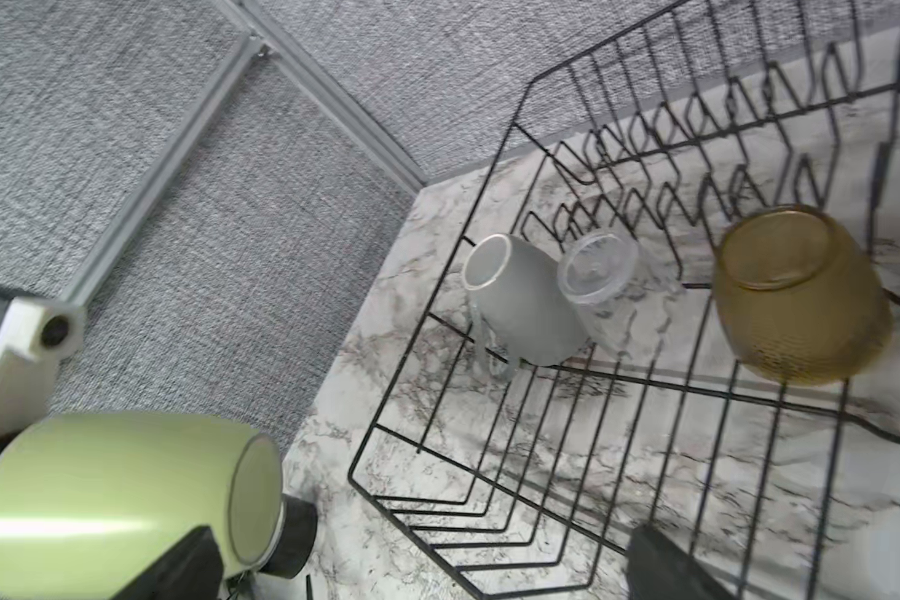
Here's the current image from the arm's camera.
Operator: Would a sideways shift to the camera's right take the gripper away from or toward the pale yellow-green mug?
Robot: away from
Operator: Does dragging the amber tumbler rightward take it away from the middle of the image?
Robot: yes
Operator: If this photo were turned upside down, which would then appear lower in it: the amber tumbler or the pale yellow-green mug?
Robot: the amber tumbler
Operator: Does a leftward nudge carry the pale yellow-green mug away from the centre or toward the centre of the image?
Robot: away from the centre
Operator: If the arm jogs its gripper a bit to the right in the camera image, does that move it toward or away from the amber tumbler?
Robot: toward
